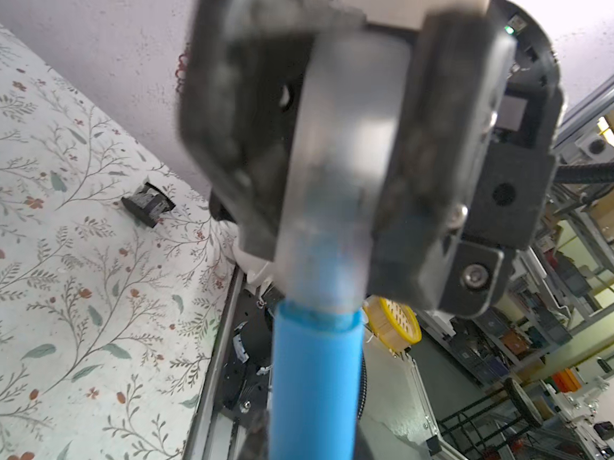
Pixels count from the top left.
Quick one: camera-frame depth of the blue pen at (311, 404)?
6.6 cm.

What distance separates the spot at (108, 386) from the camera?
33.9 cm.

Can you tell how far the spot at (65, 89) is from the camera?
56.7 cm.

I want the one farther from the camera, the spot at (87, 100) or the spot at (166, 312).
The spot at (87, 100).

